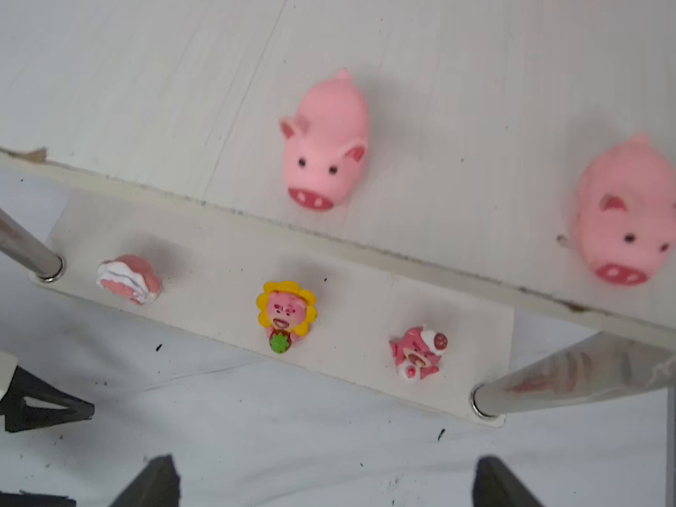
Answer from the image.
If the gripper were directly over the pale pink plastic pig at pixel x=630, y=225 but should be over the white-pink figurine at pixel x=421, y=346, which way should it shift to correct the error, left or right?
left
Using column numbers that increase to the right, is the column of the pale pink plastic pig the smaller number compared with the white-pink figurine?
no
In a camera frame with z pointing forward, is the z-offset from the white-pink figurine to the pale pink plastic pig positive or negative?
negative
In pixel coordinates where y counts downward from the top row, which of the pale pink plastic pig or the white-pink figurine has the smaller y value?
the pale pink plastic pig
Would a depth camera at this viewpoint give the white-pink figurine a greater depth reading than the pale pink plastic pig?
yes
